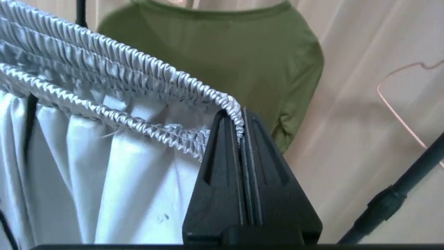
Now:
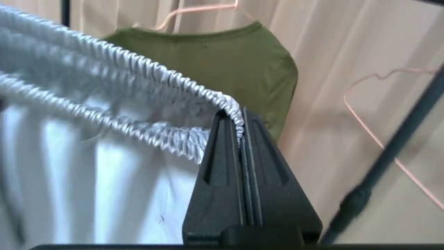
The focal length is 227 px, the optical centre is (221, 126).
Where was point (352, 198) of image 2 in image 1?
[384, 199]
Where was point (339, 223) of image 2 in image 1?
[366, 224]
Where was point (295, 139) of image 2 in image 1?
[318, 130]
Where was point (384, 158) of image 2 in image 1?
[428, 159]
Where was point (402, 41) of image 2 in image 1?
out of view
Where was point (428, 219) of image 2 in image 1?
out of view
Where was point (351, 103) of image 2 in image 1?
[384, 93]
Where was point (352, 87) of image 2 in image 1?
[387, 75]
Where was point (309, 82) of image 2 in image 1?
[338, 68]
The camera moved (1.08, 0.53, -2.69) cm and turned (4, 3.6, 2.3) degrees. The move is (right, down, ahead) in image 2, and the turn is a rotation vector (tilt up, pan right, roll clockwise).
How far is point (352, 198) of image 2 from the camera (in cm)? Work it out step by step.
In image 1: (384, 199)
Lens distortion: small
Corrected for the turn = (384, 199) rotated by (-4, -3.6, -2.3) degrees = (370, 207)
Shift in x = 370 - 352 = 18 px
Pixels from centre = 370 - 221 = 149 px
Depth = (focal length * move right - pixels from centre * move ahead) / shift = (227 * 1.08 - 149 * (-2.69)) / 18 = (245.16 - (-400.81)) / 18 = 645.97 / 18 = 35.9 cm
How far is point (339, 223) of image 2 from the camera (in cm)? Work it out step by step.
In image 1: (366, 224)
Lens distortion: small
Corrected for the turn = (366, 224) rotated by (-4, -3.6, -2.3) degrees = (355, 234)
Shift in x = 355 - 339 = 16 px
Pixels from centre = 355 - 221 = 134 px
Depth = (focal length * move right - pixels from centre * move ahead) / shift = (227 * 1.08 - 134 * (-2.69)) / 16 = (245.16 - (-360.46)) / 16 = 605.62 / 16 = 37.9 cm
